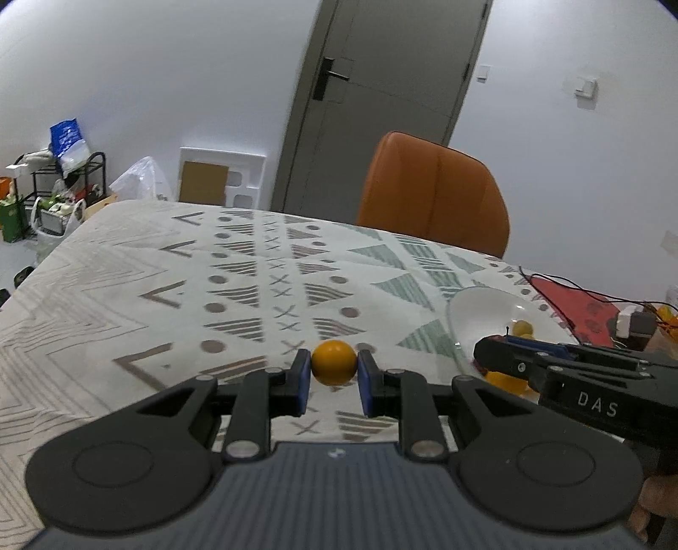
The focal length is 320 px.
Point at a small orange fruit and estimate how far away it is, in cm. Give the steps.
Position in the image: (334, 362)
Edge pixels: (334, 339), (334, 385)
Size in pixels = 385 - 339 = 46 px
Actual size ≈ 2.1 cm
Distance from the camera = focal length · actual size / size in pixels = 320 · 2.1 / 46 = 14.6 cm
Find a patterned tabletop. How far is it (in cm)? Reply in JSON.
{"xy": [169, 270], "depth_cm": 28.4}
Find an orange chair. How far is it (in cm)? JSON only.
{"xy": [436, 198], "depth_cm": 78.4}
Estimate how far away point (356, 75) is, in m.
1.34
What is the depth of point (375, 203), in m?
0.65
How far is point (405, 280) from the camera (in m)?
0.38
